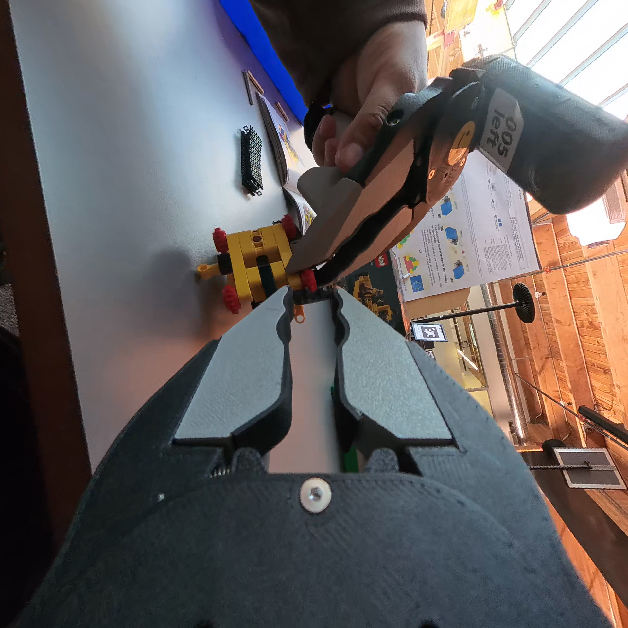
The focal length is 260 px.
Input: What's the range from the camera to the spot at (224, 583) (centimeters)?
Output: Roughly 4.0 cm.
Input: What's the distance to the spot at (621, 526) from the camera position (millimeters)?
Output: Roughly 3640 mm.
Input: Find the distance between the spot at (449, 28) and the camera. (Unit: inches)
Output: Roughly 183.7 in.
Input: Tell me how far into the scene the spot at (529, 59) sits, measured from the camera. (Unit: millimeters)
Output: Roughly 4214 mm.
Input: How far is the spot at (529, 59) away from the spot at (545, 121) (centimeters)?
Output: Roughly 659.0 cm.
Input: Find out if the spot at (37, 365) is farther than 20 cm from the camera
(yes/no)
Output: No.
